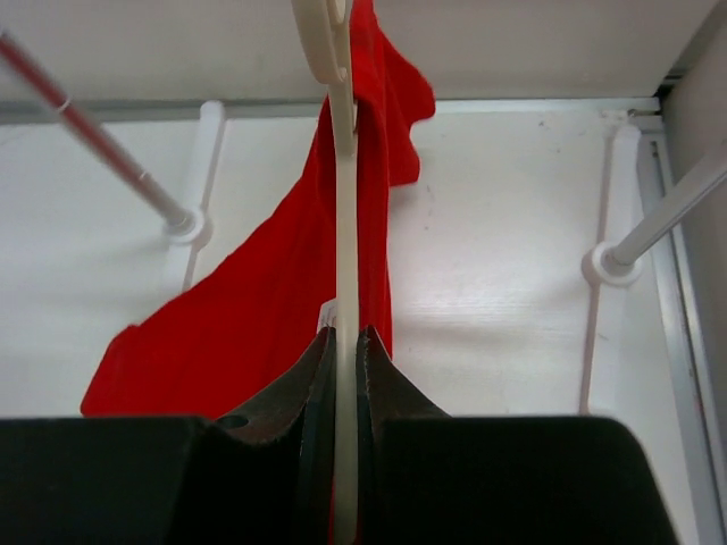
(1) Need to know the nearer one: the spot at (690, 493) or the spot at (592, 36).
Solution: That's the spot at (690, 493).
(2) How much is the distance from the spot at (526, 246) to the spot at (690, 493)?
Solution: That's roughly 304 millimeters.
(3) From this vantage point, how far off is the spot at (669, 182)?
Solution: Estimated at 561 millimeters.
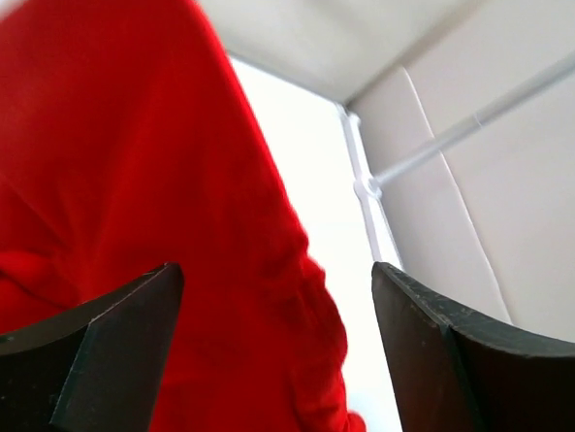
(4) Need to know the nearer one: the spot at (454, 313) or the spot at (354, 200).
Solution: That's the spot at (454, 313).
(5) How much is the distance from the spot at (370, 190) to the spot at (476, 231)?
Solution: That's roughly 223 millimeters.
(6) From this vantage point, how far off is the spot at (476, 231)?
Solution: Estimated at 742 millimeters.
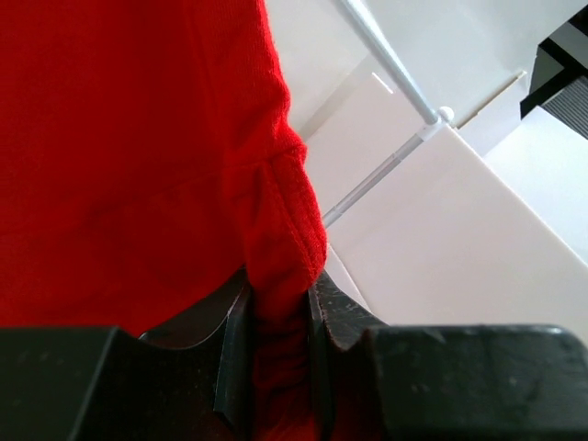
(7) Need to know the nearer one: the spot at (390, 149) or the spot at (372, 176).
Solution: That's the spot at (372, 176).
(8) How much is the distance from the spot at (372, 176) to the spot at (390, 350)?
Solution: That's roughly 665 millimeters.
(9) From this vantage point, how far off is the spot at (378, 286)?
Solution: Estimated at 805 millimeters.
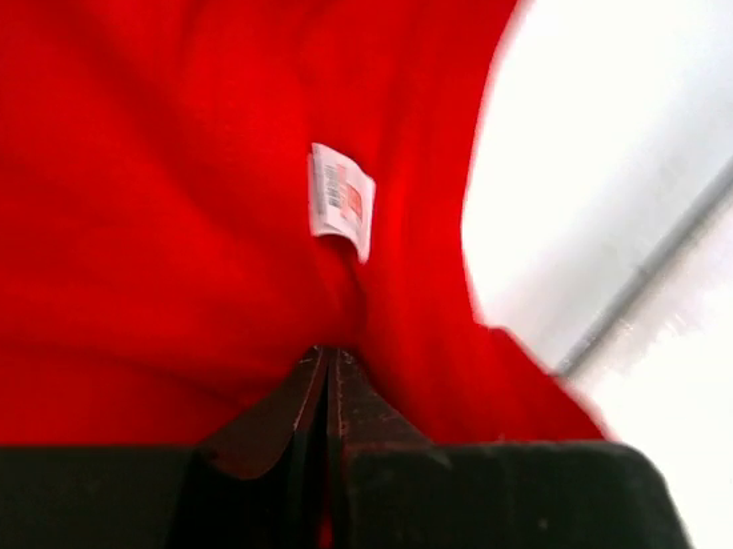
(10) Need to know the nearer one: the spot at (101, 432) or the spot at (677, 257).
Solution: That's the spot at (101, 432).
(11) How much is the distance from the spot at (301, 205) to the spot at (384, 92)?
Solution: That's roughly 40 millimeters.
(12) From this vantage point, how far off is the spot at (384, 92)?
Solution: Estimated at 147 millimeters.
